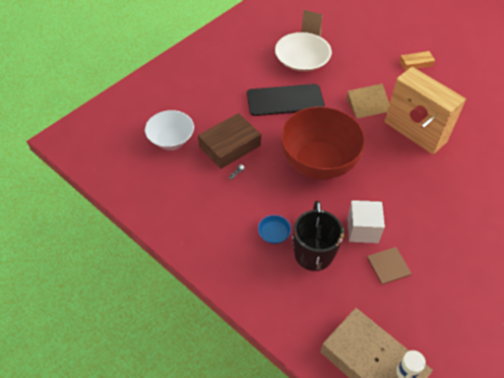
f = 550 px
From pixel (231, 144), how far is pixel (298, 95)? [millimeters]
197

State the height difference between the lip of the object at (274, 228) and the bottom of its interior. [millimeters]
11

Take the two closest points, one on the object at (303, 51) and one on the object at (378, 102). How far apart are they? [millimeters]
83

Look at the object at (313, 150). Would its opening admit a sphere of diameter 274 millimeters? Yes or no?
no

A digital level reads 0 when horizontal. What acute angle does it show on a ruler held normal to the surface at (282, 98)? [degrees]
90

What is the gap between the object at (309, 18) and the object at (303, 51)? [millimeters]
22

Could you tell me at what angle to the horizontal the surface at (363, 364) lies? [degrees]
0

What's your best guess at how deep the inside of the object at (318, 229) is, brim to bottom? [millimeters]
69

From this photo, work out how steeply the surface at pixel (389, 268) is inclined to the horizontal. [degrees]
0

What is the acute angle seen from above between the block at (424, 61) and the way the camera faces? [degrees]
76

